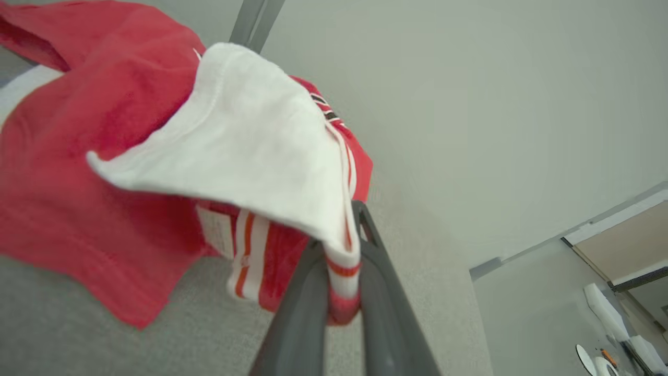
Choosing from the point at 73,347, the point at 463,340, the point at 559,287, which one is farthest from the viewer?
the point at 559,287

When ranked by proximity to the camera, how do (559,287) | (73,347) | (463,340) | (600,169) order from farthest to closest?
(559,287) → (600,169) → (463,340) → (73,347)

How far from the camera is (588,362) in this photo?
144.0cm

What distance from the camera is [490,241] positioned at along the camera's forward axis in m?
0.812

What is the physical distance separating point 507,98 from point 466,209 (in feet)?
1.074

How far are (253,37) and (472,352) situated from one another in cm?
71.1

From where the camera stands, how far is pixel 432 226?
402 millimetres

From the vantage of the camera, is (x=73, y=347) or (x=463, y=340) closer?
(x=73, y=347)

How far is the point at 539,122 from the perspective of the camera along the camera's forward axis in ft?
1.899

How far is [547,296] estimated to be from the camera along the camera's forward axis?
1687 millimetres

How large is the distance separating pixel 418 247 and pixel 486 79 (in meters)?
0.441

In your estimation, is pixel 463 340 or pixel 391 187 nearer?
pixel 463 340

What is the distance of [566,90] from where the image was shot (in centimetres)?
53.1

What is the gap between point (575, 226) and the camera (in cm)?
71.9

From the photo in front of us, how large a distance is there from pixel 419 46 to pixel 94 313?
63.1 cm

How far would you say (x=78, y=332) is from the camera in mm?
117

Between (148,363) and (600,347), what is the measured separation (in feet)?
8.929

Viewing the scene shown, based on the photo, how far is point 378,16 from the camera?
1.716ft

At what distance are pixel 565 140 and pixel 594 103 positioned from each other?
0.094 metres

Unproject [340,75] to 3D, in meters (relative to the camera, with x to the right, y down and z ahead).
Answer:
(0.018, -0.268, 0.608)

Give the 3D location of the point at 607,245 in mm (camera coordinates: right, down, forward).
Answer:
(3158, 649, 2811)

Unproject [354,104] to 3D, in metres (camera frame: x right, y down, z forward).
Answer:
(0.055, -0.210, 0.642)

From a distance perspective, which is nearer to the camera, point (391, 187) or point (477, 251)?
point (391, 187)
